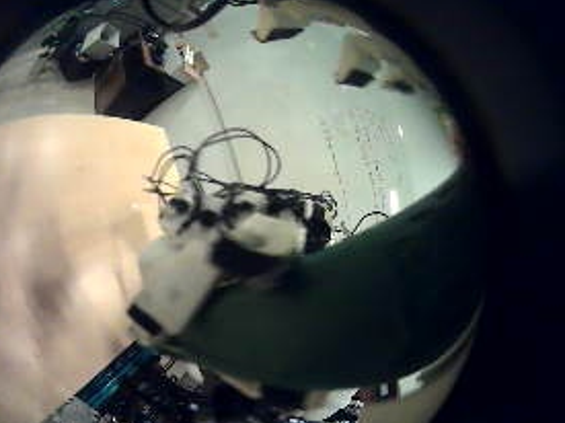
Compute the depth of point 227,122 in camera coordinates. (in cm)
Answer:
about 101 cm
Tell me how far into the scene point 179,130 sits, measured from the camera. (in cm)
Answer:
about 101 cm
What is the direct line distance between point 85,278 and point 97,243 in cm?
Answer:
about 10 cm
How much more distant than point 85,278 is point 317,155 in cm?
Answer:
about 91 cm
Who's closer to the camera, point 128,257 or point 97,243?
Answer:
point 97,243
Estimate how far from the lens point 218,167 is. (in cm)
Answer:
about 106 cm
